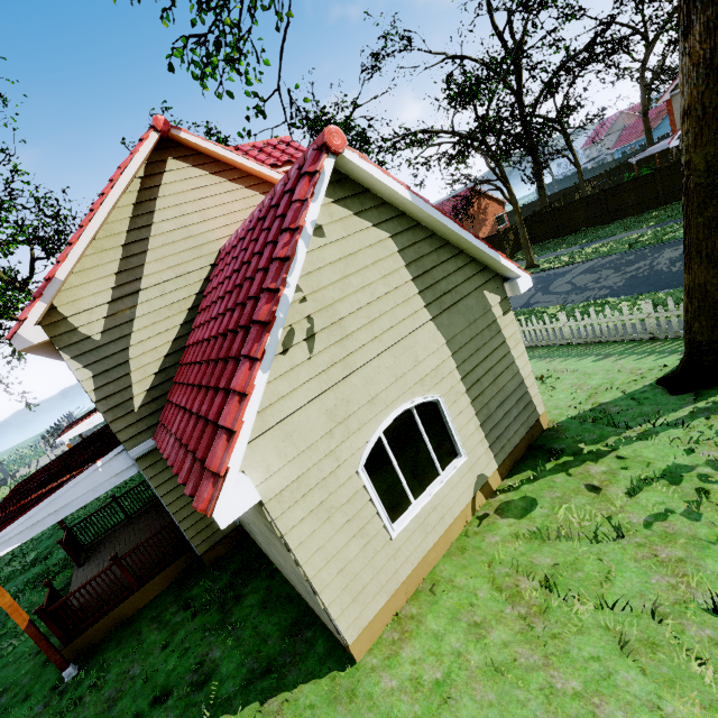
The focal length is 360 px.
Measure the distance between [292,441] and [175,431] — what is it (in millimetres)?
2798

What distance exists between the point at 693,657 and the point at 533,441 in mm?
4296

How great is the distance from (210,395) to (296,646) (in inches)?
168

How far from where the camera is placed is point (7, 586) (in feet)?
40.9

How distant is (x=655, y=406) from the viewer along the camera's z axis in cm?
716

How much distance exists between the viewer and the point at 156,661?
6.62 m

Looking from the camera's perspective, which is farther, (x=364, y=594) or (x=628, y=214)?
(x=628, y=214)

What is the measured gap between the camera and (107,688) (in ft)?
21.5

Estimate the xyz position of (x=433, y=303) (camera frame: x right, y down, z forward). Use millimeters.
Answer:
(1276, -950, 6141)

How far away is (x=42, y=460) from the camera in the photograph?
32375 mm

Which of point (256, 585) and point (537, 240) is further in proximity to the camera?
point (537, 240)

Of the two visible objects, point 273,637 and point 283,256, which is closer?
point 283,256

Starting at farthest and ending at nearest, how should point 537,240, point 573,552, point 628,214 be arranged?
point 537,240
point 628,214
point 573,552

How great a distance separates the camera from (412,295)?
584 cm

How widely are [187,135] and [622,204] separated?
2741 centimetres

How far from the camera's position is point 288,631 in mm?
6020

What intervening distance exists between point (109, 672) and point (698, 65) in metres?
14.6

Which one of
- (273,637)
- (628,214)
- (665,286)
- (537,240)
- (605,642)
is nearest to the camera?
(605,642)

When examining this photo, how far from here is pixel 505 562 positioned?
547 centimetres

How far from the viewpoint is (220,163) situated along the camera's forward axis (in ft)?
29.7

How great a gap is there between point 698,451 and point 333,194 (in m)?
7.03

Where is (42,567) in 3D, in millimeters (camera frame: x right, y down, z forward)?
(-11208, 7359, 12695)

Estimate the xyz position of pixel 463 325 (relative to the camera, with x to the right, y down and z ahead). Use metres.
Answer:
(1.90, -0.60, 6.52)
